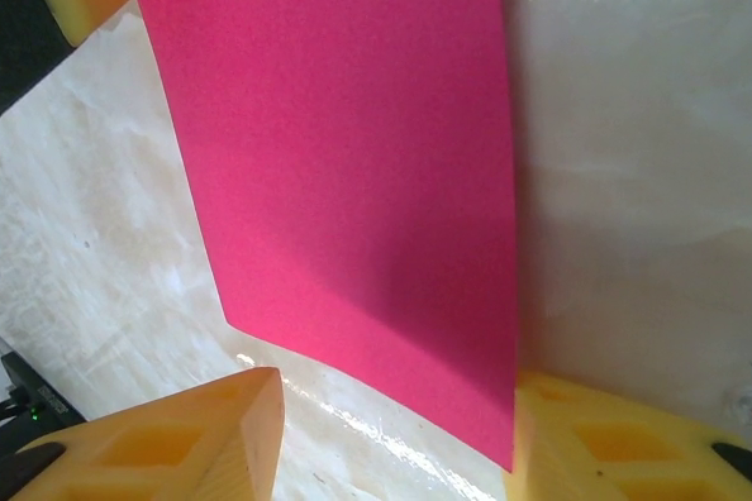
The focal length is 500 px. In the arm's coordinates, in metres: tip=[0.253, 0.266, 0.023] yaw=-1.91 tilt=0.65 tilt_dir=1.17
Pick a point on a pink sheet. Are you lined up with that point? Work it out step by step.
Pink sheet: at (325, 27)
Where the gripper would land, going straight down: (426, 354)
Offset right in the picture ≈ -0.021 m
Offset up in the picture ≈ 0.063 m
Picture right, in the arm's axes = (cos(yaw), sin(yaw)) = (cos(-1.91), sin(-1.91)) = (-0.333, -0.943)
Picture up, in the arm's axes = (-sin(yaw), cos(yaw)) = (0.943, -0.333)
Move = offset right × picture right + offset up × picture up = -0.021 × (-0.333, -0.943) + 0.063 × (0.943, -0.333) = (0.066, -0.001) m
Target = tip + move = (0.253, 0.266) + (0.066, -0.001) = (0.319, 0.265) m
Length of the move = √(0.066² + (-0.001)²) = 0.066 m
Lined up (within 0.02 m)? 0.066 ≥ 0.02, so no
